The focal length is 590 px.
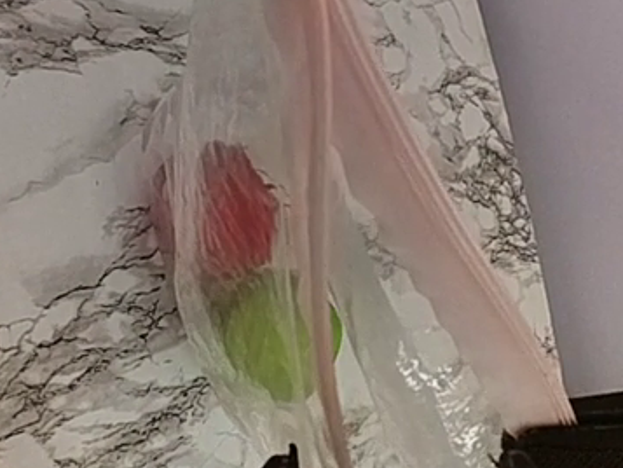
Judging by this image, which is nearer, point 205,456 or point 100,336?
point 100,336

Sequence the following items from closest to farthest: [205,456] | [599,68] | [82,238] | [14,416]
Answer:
[14,416]
[82,238]
[205,456]
[599,68]

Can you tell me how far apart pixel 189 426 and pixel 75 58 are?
236mm

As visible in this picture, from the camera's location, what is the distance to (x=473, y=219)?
1.876 feet

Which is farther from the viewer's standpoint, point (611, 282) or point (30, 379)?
point (611, 282)

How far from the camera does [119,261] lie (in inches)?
13.43

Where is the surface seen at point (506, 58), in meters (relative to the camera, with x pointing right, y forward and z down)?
(0.239, 0.674, -0.215)

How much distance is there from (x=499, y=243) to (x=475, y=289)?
0.52 m

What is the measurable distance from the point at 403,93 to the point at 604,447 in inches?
17.93

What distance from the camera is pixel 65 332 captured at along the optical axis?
0.31 meters

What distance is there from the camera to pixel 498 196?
60.8 cm

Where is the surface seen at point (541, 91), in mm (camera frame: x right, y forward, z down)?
(272, 645, -167)

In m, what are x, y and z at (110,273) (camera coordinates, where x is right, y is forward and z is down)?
(-0.119, 0.336, 0.024)

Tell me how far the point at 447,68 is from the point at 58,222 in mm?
425

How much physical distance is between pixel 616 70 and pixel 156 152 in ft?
1.64

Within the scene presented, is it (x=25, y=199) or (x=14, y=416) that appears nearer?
(x=14, y=416)

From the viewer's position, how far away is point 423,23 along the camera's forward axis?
1.871 ft

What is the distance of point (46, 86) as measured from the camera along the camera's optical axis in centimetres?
32.3

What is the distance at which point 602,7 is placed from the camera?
0.57 m

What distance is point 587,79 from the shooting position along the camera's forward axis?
59.9cm

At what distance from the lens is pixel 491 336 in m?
0.11

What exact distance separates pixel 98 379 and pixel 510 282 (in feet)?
1.42

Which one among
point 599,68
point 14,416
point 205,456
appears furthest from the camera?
point 599,68
